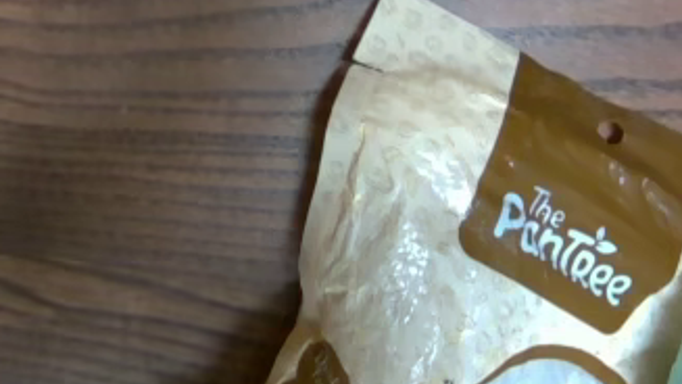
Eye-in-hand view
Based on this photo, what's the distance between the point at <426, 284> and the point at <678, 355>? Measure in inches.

3.3

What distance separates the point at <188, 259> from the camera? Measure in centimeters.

20.5

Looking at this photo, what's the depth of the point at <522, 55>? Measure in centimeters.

20.7

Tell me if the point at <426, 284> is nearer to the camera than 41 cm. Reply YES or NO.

YES

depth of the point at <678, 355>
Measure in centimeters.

20.4

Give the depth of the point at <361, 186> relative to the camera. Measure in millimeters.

180

